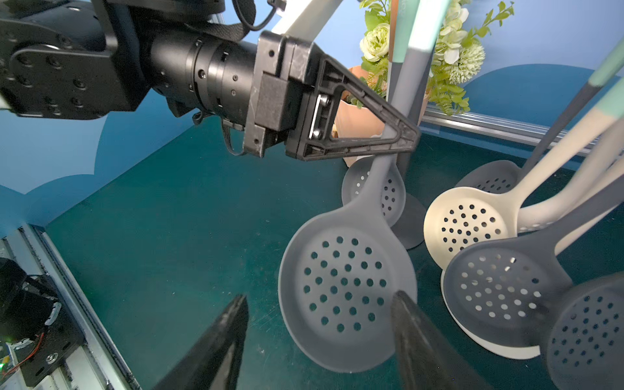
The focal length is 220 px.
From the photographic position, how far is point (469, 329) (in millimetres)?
237

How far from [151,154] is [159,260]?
0.393m

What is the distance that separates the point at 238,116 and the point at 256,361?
0.329 metres

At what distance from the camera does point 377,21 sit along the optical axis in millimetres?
373

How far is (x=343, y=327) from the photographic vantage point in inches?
5.62

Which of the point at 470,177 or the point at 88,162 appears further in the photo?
the point at 88,162

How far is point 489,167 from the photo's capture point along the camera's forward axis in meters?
0.322

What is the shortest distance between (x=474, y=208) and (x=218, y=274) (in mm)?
425

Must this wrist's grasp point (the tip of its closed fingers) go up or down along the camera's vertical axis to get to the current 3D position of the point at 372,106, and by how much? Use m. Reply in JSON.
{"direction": "up", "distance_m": 0.100}

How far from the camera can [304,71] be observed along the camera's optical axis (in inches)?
4.98

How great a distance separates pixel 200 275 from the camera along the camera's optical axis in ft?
1.356

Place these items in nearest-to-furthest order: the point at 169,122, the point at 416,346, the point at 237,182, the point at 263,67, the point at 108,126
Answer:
the point at 416,346, the point at 263,67, the point at 237,182, the point at 108,126, the point at 169,122

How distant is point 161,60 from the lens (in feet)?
0.513

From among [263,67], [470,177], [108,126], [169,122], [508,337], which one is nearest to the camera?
[263,67]

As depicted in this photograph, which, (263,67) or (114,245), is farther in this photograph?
(114,245)

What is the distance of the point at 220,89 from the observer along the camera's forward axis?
0.159 meters

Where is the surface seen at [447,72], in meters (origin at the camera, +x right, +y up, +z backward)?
(0.220, 0.167, -0.357)

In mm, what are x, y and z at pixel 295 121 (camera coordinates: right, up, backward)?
(-12, 40, -152)

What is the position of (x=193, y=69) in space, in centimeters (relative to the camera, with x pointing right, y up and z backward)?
(-8.6, 7.5, -15.6)

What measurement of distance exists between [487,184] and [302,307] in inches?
12.62

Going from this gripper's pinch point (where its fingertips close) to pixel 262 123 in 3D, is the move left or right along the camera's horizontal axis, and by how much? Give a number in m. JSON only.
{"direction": "left", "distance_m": 0.033}

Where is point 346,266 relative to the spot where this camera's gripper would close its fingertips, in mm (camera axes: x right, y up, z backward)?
(23, -3, -57)

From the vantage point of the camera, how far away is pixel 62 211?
57.6 centimetres

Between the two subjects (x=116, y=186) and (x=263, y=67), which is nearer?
(x=263, y=67)

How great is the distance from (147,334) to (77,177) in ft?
1.614

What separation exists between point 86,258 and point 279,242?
1.373 feet

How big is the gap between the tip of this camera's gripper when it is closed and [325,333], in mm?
61
